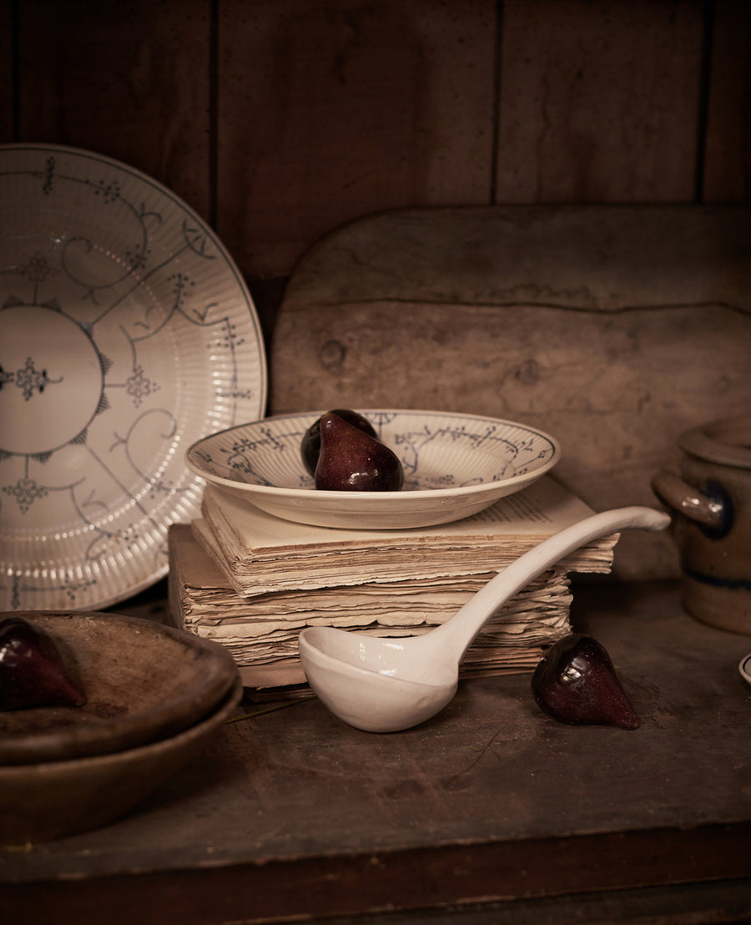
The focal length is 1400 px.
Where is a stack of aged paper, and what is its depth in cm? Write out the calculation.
Location: (369, 580)
Edge pixels: (169, 588), (609, 568)
Span in the image = √((609 − 169)² + (588 − 568)²) = 440 px
Real span ≈ 27.4 cm
Distance = focal length × real span / span in the image = 1400 × 27.4 / 440 = 87.2 cm
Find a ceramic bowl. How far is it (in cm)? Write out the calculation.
Location: (421, 447)
Edge pixels: (191, 470), (557, 459)
Span in the image = √((557 − 191)² + (470 − 459)²) = 366 px
Real span ≈ 24.5 cm
Distance = focal length × real span / span in the image = 1400 × 24.5 / 366 = 93.7 cm
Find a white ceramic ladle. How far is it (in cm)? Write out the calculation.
Location: (435, 654)
Edge pixels: (327, 707), (652, 510)
Span in the image = √((652 − 327)² + (707 − 510)²) = 380 px
Real span ≈ 22.8 cm
Distance = focal length × real span / span in the image = 1400 × 22.8 / 380 = 84.0 cm
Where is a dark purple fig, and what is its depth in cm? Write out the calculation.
Location: (582, 684)
Edge pixels: (546, 654), (634, 728)
Span in the image = √((634 − 546)² + (728 − 654)²) = 115 px
Real span ≈ 6.9 cm
Distance = focal length × real span / span in the image = 1400 × 6.9 / 115 = 84.0 cm
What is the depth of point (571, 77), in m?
1.063
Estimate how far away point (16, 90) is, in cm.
99.4
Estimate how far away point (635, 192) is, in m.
1.092
